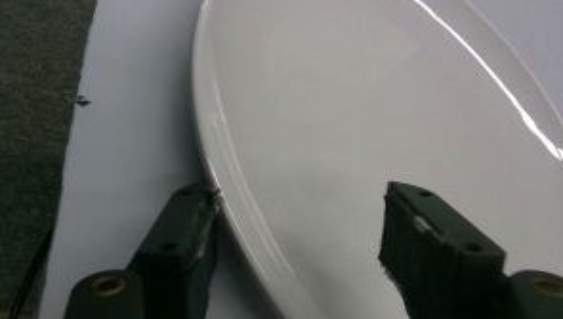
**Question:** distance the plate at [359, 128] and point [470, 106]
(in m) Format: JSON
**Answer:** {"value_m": 0.082}

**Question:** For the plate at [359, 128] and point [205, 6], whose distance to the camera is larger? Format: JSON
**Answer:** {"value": "plate at [359, 128]"}

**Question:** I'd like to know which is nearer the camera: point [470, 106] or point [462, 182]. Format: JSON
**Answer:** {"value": "point [462, 182]"}

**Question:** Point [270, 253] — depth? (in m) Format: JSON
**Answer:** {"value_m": 0.091}

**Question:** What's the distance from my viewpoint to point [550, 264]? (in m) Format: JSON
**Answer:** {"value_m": 0.185}

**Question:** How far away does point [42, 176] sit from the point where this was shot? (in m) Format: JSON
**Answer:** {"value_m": 0.654}

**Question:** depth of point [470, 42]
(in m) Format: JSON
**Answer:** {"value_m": 0.226}

